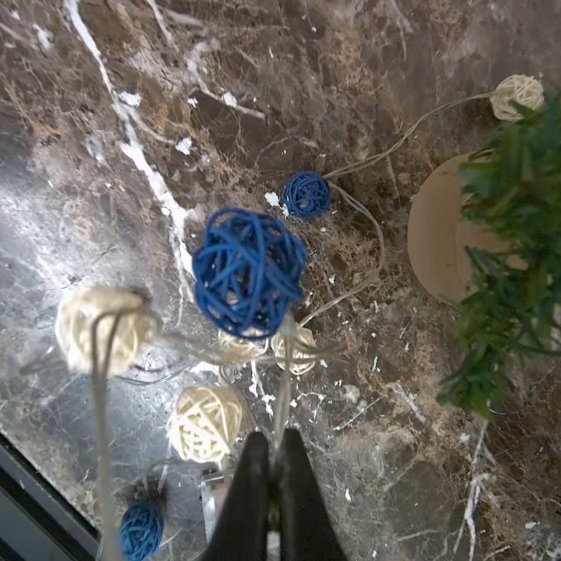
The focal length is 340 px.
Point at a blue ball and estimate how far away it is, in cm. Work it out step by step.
Position in the image: (306, 189)
Edges: (283, 194), (329, 194)
Apparent span = 329 - 283 = 46 px
Physical span: about 3.1 cm
Depth = focal length * physical span / apparent span = 340 * 3.1 / 46 = 22.9 cm
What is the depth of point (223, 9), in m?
0.208
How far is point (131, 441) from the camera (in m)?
0.225
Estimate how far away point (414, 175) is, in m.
0.244
